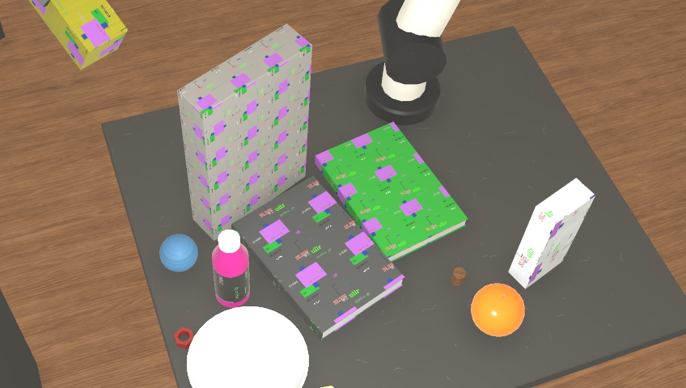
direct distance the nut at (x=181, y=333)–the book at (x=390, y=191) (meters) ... 0.40
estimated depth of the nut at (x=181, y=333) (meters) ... 1.36
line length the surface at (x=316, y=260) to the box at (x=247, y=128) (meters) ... 0.24
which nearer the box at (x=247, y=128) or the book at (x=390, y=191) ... box
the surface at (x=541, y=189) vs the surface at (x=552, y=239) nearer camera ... surface at (x=552, y=239)
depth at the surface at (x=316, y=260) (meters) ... 1.42
